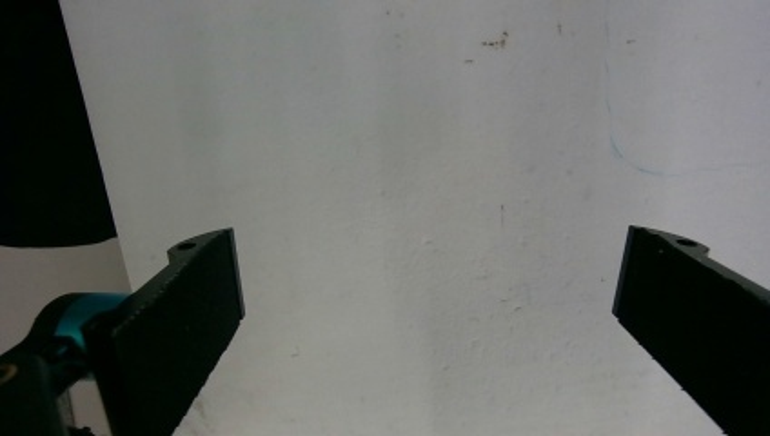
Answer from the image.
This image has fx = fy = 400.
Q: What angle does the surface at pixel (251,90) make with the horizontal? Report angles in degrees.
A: 0
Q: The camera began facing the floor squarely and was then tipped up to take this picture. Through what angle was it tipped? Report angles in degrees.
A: 12
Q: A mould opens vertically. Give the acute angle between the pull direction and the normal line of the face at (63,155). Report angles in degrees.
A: 1
